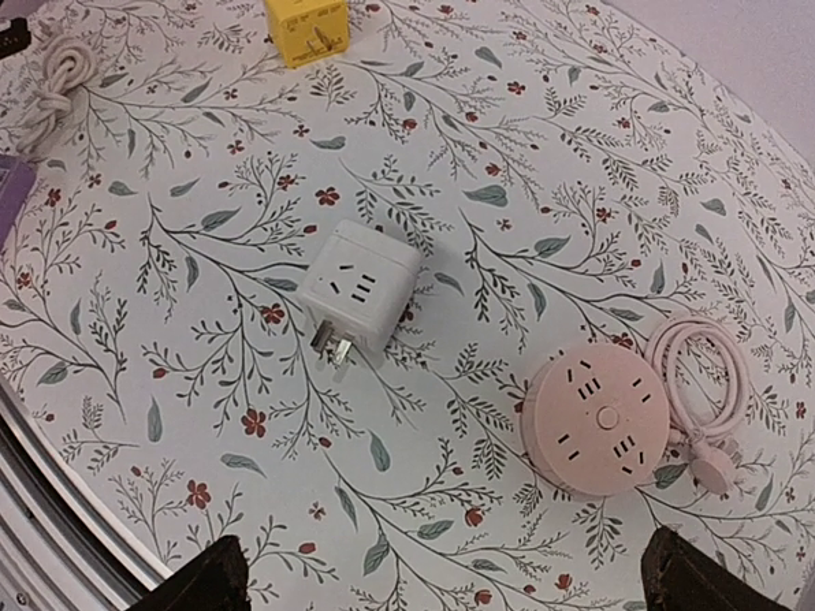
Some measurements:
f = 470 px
Sliding the yellow cube at (308, 28) over to the white cube adapter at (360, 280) would move it in the image in this vertical direction: down.
With respect to the white cube adapter, the fingertips show up on the right side of the frame.
Side of the yellow cube at (308, 28) the gripper is on (as seen in the image): right
